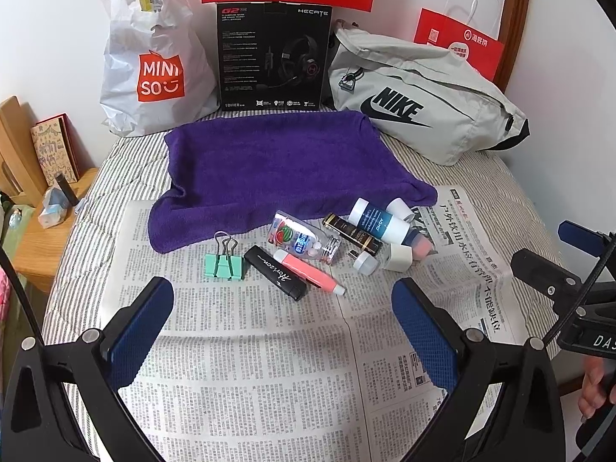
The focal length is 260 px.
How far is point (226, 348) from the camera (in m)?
0.212
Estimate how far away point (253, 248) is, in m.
0.293
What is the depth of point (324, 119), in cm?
45.8
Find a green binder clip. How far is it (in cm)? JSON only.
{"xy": [224, 264], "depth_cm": 27.6}
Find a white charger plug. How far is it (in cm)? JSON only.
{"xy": [397, 256], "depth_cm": 27.2}
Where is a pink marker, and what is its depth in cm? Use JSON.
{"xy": [312, 274], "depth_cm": 27.1}
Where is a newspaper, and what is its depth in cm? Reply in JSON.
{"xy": [244, 355], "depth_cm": 20.9}
